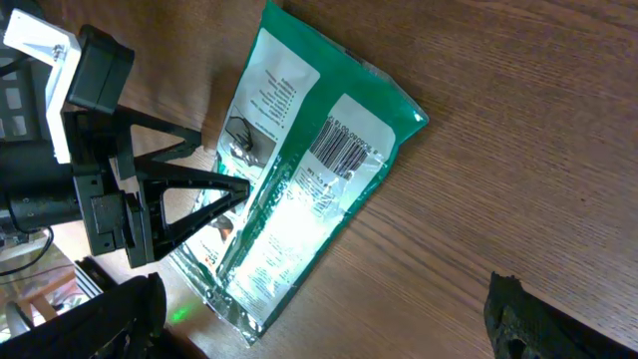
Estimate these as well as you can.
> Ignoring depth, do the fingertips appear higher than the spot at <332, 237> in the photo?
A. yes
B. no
B. no
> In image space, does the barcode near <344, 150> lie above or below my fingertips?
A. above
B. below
A. above
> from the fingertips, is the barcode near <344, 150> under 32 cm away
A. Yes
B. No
A. Yes
